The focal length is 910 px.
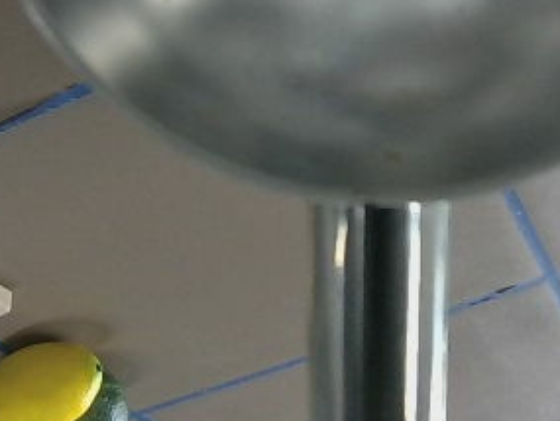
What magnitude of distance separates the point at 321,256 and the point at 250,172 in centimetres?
1.7

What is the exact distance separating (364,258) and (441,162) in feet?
0.05

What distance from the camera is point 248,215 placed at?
61.1 cm

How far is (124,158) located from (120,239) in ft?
0.29

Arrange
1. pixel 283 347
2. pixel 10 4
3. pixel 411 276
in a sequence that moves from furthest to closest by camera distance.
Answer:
pixel 283 347 > pixel 10 4 > pixel 411 276

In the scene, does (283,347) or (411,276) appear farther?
(283,347)

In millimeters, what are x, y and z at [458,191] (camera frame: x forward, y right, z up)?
(117, 23, 2)

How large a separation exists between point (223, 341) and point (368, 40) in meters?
0.67

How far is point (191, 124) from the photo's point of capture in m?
0.12

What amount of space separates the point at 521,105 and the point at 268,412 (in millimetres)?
825

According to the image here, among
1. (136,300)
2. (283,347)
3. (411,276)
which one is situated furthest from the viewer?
(283,347)

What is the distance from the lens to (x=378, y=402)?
0.11 metres

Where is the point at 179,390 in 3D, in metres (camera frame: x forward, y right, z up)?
(0.838, -0.090, -0.160)

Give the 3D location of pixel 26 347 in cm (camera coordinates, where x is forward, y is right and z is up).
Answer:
(71.8, -19.6, -10.4)

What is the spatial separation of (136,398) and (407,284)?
0.76 metres

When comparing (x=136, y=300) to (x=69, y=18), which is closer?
(x=69, y=18)

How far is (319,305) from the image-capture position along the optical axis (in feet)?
0.38

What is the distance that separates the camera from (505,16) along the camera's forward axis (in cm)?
12.0

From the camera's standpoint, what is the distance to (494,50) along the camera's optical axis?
0.12 m

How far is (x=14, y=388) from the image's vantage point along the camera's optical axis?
0.69 metres

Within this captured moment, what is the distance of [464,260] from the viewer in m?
0.71

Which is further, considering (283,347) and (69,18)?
(283,347)

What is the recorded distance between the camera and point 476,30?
11.9 centimetres
